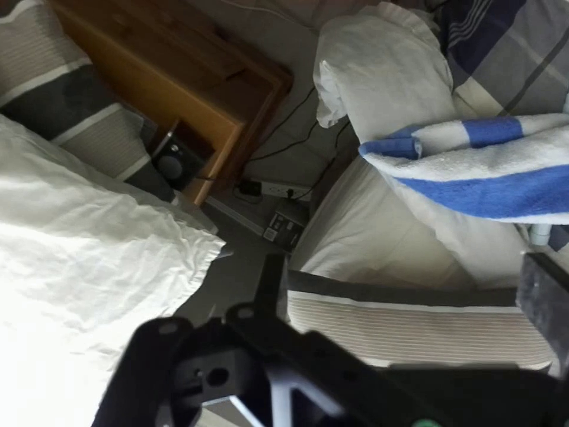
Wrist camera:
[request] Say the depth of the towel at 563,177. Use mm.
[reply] Approximately 557 millimeters.
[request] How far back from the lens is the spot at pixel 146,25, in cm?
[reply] The spot at pixel 146,25 sits about 103.2 centimeters away.
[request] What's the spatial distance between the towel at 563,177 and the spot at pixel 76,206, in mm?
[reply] 642 millimeters or so.
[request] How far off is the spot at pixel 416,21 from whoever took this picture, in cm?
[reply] It's roughly 65.1 centimeters from the lens.
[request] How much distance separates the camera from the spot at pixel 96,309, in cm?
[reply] 61.2 centimeters, roughly.
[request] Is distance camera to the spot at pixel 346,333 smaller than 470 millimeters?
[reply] no
